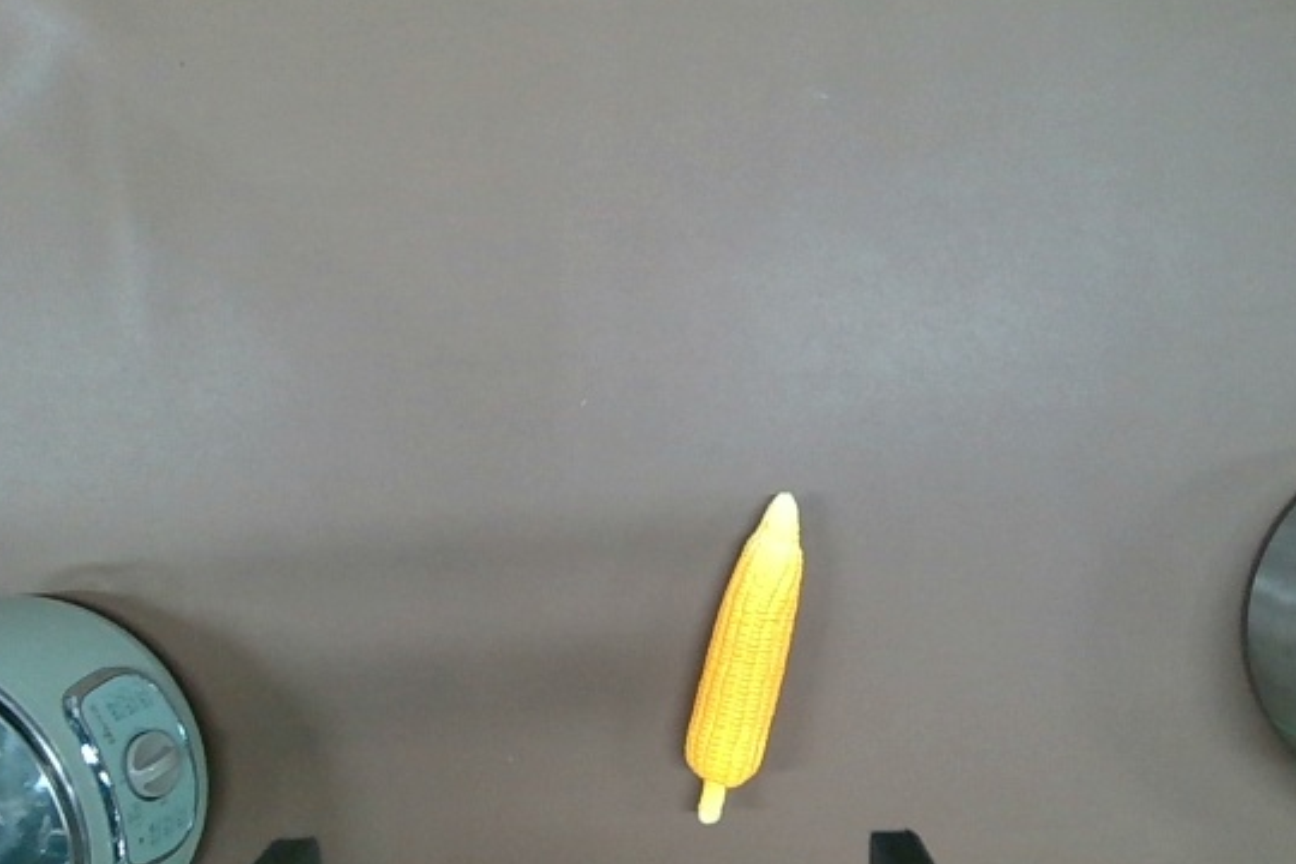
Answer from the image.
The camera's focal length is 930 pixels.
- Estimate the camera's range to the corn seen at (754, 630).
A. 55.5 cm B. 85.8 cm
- A
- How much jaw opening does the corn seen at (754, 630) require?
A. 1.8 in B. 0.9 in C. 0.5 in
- A
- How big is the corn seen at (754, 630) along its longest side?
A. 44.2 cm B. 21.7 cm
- B
